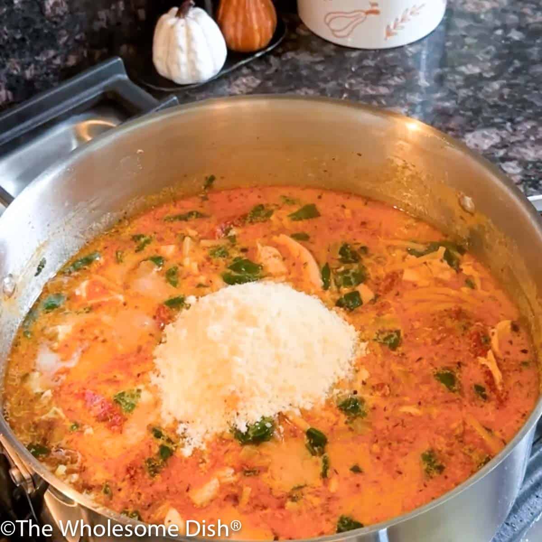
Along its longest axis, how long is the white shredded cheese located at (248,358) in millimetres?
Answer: 107
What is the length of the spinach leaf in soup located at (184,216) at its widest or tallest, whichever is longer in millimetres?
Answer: 27
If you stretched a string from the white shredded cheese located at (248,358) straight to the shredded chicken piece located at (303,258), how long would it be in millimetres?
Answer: 106
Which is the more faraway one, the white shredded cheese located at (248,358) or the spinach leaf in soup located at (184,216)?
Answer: spinach leaf in soup
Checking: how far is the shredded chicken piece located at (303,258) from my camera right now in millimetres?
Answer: 700
